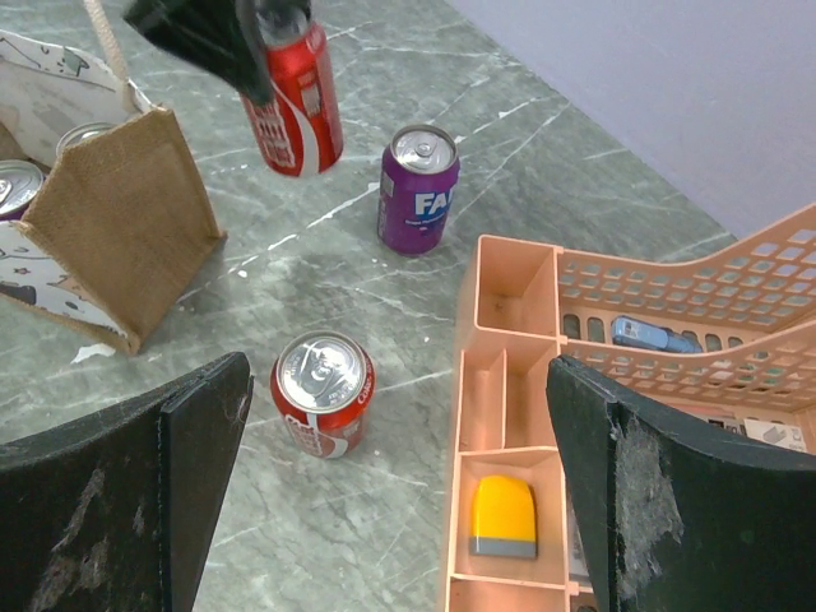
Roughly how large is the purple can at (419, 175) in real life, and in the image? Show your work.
Actual span ≈ 11.7 cm
Opposite edges: (413, 253), (424, 125)
Span in pixels = sqrt((424 - 413)^2 + (253 - 125)^2) = 128 px
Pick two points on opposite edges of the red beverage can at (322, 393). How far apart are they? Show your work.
Actual span ≈ 6.1 cm
Opposite edges: (271, 382), (369, 404)
Span in pixels = sqrt((369 - 271)^2 + (404 - 382)^2) = 100 px
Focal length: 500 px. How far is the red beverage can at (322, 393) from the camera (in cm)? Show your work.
Distance from the camera = focal length * actual span / span in pixels = 500 * 6.1 / 100 = 30.5 cm
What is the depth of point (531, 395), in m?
0.406
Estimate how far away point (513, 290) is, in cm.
46.5
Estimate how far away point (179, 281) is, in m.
0.434
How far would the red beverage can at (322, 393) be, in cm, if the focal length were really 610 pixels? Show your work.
Distance from the camera = focal length * actual span / span in pixels = 610 * 6.1 / 100 = 37.2 cm
